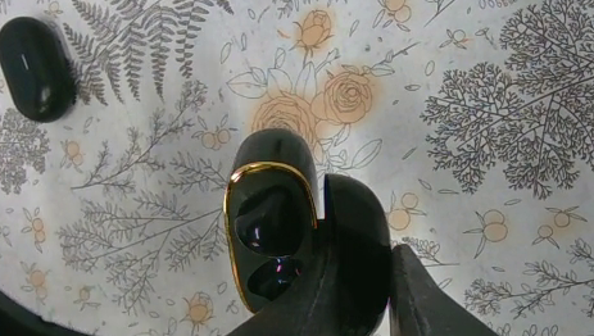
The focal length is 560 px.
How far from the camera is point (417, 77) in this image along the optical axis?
0.266 m

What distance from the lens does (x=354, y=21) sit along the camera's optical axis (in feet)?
0.919

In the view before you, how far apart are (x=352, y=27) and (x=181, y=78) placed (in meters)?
0.108

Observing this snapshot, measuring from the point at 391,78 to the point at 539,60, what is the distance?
0.070 metres

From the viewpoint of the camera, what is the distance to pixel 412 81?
0.267 metres

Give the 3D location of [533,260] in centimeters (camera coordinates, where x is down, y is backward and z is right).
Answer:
(4.3, -24.2, 10.9)

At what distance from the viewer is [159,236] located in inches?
13.56

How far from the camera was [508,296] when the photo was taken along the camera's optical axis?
24.8 centimetres

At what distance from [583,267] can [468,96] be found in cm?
9.4

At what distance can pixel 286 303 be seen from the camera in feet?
0.330

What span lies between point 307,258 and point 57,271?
297mm

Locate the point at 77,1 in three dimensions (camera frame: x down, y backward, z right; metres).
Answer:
(-0.103, -0.367, -0.134)

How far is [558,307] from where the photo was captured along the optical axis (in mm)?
238

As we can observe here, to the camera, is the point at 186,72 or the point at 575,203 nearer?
the point at 575,203

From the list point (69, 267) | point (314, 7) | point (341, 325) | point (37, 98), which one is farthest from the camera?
point (69, 267)

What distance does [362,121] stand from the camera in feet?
0.919

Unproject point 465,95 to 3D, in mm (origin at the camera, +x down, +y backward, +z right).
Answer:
(-34, -255, 80)

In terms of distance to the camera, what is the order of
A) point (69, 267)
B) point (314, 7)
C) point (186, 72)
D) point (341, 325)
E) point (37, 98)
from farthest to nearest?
point (69, 267)
point (37, 98)
point (186, 72)
point (314, 7)
point (341, 325)

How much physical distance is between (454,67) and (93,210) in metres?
0.243

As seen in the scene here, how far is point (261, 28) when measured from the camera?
1.004 feet

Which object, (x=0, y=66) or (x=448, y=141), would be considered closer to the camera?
(x=448, y=141)

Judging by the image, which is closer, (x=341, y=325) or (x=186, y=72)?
(x=341, y=325)

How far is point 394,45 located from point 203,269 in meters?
0.168
